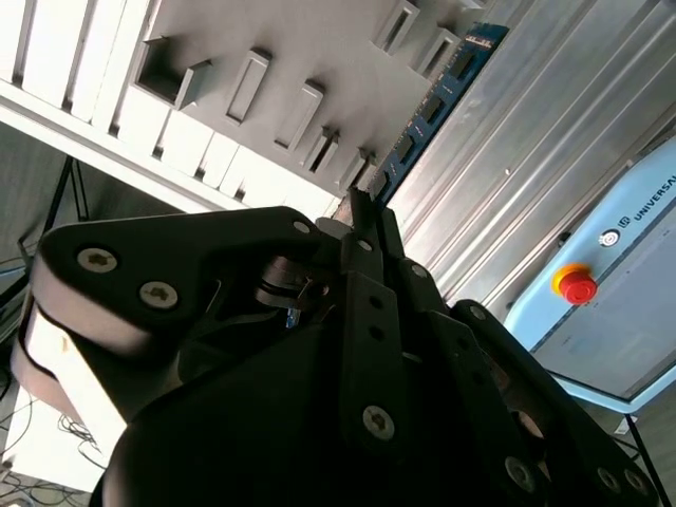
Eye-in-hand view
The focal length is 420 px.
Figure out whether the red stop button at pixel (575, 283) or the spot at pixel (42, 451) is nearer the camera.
the red stop button at pixel (575, 283)
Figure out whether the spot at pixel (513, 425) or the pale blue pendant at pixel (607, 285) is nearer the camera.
the spot at pixel (513, 425)
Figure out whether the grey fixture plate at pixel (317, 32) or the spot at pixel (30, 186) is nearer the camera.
the grey fixture plate at pixel (317, 32)
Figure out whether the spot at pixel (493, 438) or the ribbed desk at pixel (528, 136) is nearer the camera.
the spot at pixel (493, 438)
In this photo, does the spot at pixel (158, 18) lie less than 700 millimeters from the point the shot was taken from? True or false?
true
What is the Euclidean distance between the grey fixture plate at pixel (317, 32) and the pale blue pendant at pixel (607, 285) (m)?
0.347 meters
